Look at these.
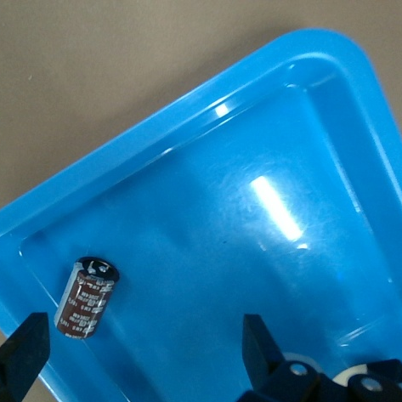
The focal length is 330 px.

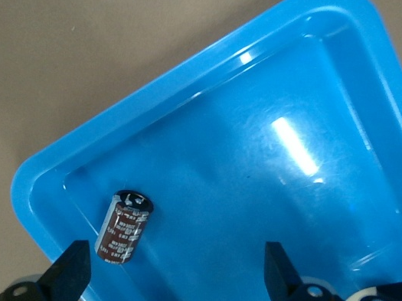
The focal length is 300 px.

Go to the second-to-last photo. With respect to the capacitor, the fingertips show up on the right side of the frame.
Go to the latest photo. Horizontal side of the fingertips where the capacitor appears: left
